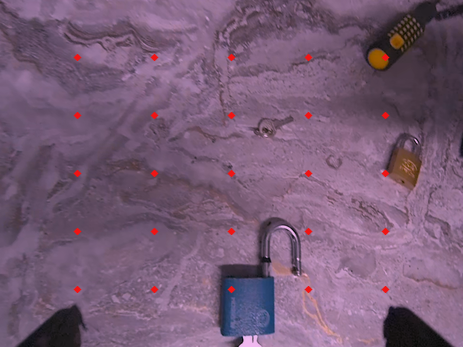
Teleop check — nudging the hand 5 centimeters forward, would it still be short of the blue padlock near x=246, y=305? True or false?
True.
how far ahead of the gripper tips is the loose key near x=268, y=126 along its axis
18.3 centimeters in the pointing direction.
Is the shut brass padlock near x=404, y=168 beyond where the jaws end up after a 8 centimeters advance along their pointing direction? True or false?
True.
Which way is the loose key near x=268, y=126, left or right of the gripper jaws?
Pretty sure it's right.
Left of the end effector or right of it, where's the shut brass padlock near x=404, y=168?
Right.
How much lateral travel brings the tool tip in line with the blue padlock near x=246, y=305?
Maybe 1.0 centimeters right.
